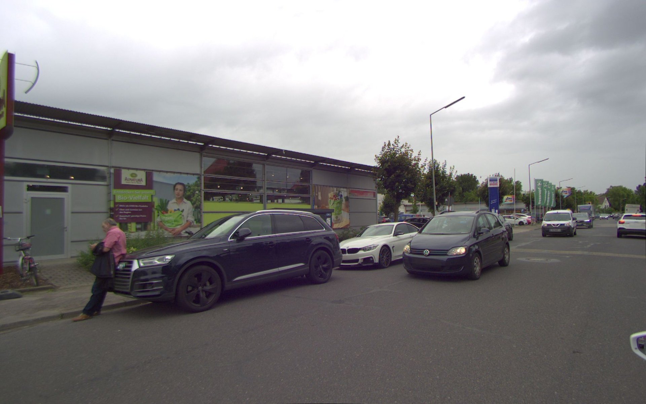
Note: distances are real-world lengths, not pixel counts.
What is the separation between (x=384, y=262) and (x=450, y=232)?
2.53 m

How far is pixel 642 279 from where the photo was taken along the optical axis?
7281 millimetres

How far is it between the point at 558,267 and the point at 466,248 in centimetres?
295

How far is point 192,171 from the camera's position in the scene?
15.4 metres

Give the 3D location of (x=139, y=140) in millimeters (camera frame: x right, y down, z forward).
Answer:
(-7693, -2516, 13676)

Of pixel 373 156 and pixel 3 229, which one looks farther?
pixel 373 156

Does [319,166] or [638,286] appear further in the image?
[319,166]

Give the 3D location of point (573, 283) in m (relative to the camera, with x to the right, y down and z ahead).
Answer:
(5.11, 1.57, 6.83)

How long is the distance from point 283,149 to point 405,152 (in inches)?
358

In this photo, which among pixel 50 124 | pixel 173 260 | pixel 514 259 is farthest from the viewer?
pixel 50 124

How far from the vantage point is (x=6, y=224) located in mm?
10645

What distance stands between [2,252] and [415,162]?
2039 centimetres

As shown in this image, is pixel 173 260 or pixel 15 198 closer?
pixel 173 260

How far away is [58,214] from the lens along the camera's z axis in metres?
11.7

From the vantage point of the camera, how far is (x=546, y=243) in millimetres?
15376

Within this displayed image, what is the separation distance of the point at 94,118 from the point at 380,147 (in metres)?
15.7

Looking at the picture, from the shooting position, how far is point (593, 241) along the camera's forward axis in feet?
53.3

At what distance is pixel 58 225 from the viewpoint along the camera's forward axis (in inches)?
459

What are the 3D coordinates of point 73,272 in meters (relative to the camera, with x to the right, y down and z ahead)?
(-7.00, 1.82, 9.21)

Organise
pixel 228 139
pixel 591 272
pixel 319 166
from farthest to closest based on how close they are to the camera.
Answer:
pixel 319 166, pixel 228 139, pixel 591 272

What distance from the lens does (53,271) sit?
30.2 feet

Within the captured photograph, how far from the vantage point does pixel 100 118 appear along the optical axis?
12471mm

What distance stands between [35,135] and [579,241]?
76.0 ft
